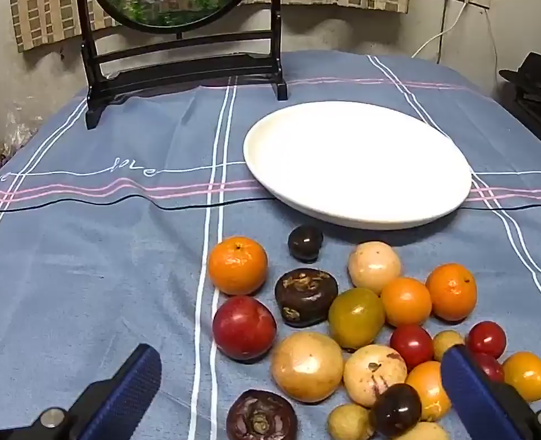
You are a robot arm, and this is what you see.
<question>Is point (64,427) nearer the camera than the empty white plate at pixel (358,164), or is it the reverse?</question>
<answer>point (64,427)</answer>
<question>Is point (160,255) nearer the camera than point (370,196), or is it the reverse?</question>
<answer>point (160,255)</answer>
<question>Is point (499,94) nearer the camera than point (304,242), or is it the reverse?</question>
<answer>point (304,242)</answer>
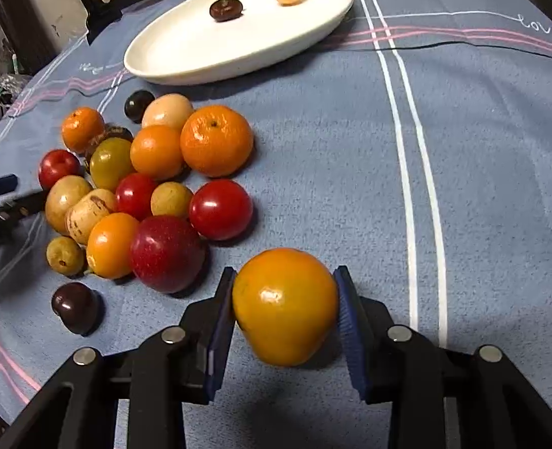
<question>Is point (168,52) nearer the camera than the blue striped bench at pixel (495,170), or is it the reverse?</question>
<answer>the blue striped bench at pixel (495,170)</answer>
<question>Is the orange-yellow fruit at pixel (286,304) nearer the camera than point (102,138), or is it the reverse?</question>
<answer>the orange-yellow fruit at pixel (286,304)</answer>
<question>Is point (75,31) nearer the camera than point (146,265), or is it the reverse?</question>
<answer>point (146,265)</answer>
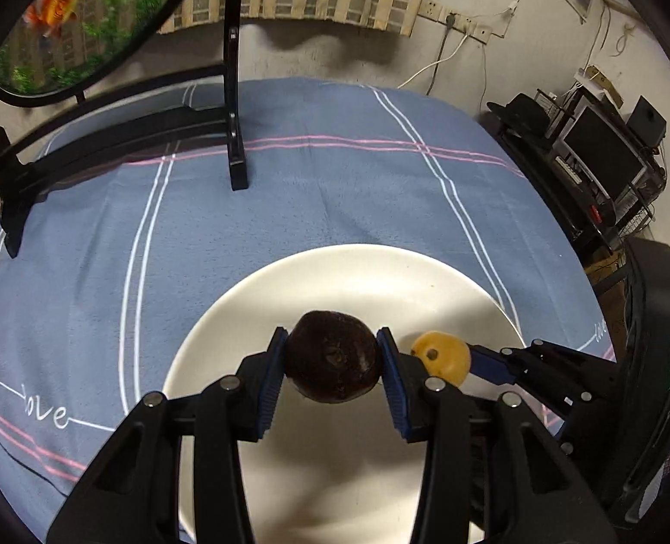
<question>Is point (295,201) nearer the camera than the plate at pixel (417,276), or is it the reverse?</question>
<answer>the plate at pixel (417,276)</answer>
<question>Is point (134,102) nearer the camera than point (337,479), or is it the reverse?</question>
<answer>point (337,479)</answer>
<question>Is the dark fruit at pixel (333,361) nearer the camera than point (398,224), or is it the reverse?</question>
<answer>the dark fruit at pixel (333,361)</answer>
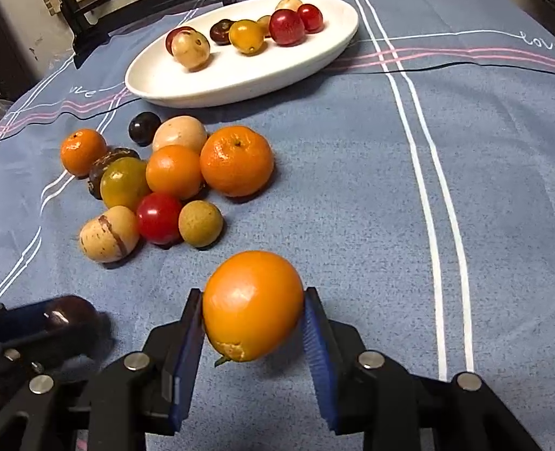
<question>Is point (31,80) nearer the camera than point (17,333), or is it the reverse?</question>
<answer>point (17,333)</answer>
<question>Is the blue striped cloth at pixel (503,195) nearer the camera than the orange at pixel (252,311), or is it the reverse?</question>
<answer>the orange</answer>
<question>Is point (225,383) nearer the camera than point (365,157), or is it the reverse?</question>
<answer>point (225,383)</answer>
